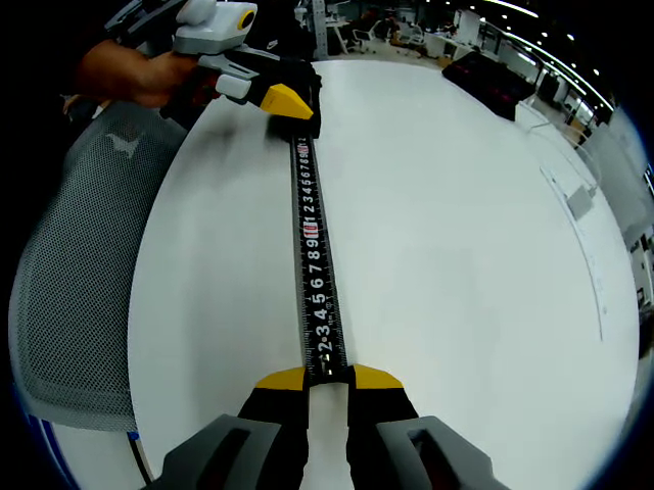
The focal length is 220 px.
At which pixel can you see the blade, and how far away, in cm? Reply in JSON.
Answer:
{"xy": [312, 264], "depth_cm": 13.4}

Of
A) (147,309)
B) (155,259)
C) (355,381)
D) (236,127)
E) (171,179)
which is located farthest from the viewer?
(236,127)

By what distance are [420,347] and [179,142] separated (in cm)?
43.9

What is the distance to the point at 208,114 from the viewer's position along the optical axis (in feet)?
0.94

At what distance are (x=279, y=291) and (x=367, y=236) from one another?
0.242 ft

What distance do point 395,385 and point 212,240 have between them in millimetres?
171

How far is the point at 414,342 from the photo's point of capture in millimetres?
125

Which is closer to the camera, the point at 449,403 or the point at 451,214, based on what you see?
the point at 449,403

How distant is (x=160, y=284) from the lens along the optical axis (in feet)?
0.50

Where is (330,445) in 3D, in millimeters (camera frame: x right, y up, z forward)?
(1, -120, 101)

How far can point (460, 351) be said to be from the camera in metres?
0.12

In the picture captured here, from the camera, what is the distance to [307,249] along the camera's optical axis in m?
0.14

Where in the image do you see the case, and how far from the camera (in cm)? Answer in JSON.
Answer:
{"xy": [315, 109], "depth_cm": 19.6}

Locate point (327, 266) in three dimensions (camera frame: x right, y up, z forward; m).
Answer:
(-0.001, -0.005, 0.136)

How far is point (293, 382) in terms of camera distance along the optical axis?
0.276 ft

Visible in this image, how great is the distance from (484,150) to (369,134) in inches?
5.89

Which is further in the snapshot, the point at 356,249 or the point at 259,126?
the point at 259,126

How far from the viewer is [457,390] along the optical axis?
0.11 meters

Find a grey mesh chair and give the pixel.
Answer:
[77,277]

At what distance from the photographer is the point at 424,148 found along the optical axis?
0.621 feet
